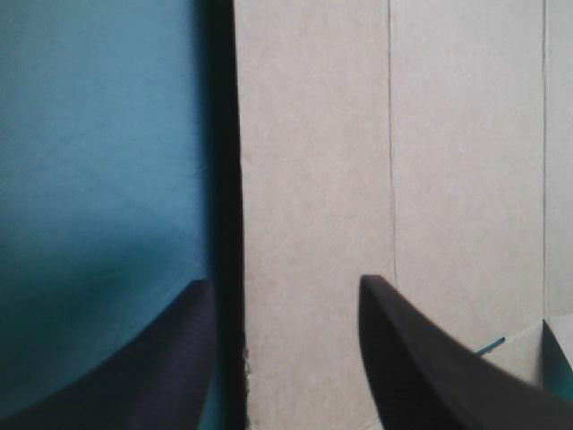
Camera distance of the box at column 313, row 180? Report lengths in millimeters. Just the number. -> 178
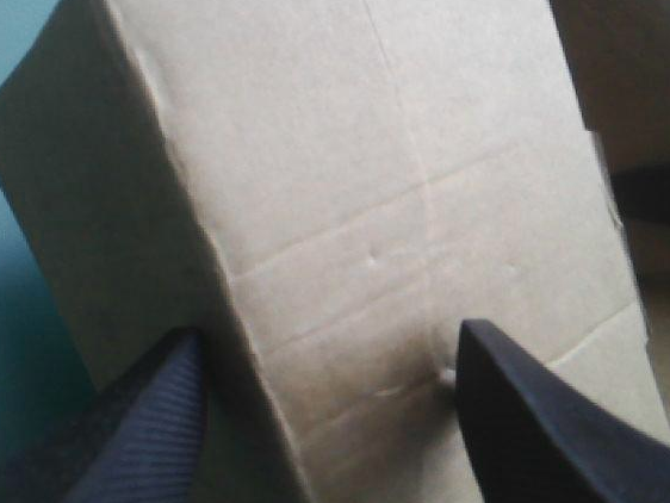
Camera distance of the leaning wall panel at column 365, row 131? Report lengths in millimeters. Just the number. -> 123
